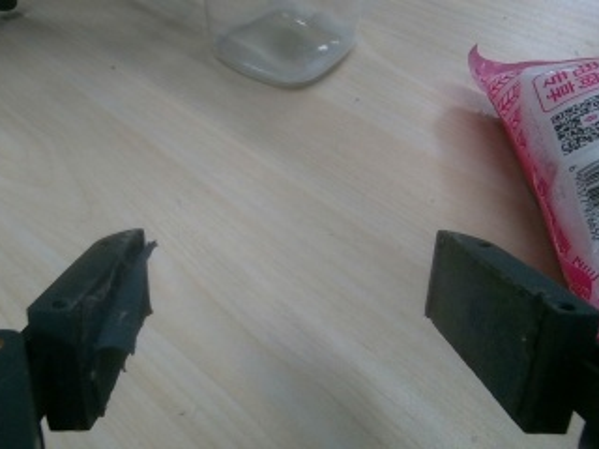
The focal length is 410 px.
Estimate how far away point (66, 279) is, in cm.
7.3
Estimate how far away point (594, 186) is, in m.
0.129
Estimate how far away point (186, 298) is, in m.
0.154
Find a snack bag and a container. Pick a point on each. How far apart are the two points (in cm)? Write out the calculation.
Snack bag: pixel (569, 103), depth ≈ 14.8 cm
Container: pixel (281, 40), depth ≈ 24.1 cm
Offset in the image plane ≈ 11.9 cm
Depth offset = 24.1 - 14.8 = 9.3 cm
Total distance = sqrt(offset in the image plane^2 + depth offset^2) = sqrt(11.9^2 + 9.3^2) = 15.1 cm
